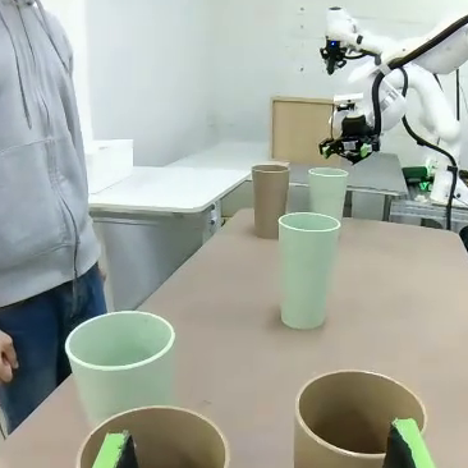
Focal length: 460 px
Operator: Which way should a wrist camera swing, left or right, to re-center its view from the brown cup seen at x=271, y=177 to the mint cup seen at x=120, y=352?
(A) right
(B) left
Robot: (B)
Operator: If the pale mint green tapered tumbler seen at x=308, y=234 were moved to the other side of the mint cup seen at x=120, y=352, which way would it travel in the picture, left or right?
(A) right
(B) left
Robot: (B)
Operator: If a depth map placed the pale mint green tapered tumbler at the distance where the mint cup seen at x=120, y=352 really is, would the mapped distance for the pale mint green tapered tumbler be too high or too low?
(A) too low
(B) too high
Robot: (A)
Operator: Cropping away the upper part of the picture bit by bit, which of the brown cup seen at x=271, y=177 or the mint cup seen at x=120, y=352 is the last to remain?
(A) the mint cup
(B) the brown cup
Robot: (A)
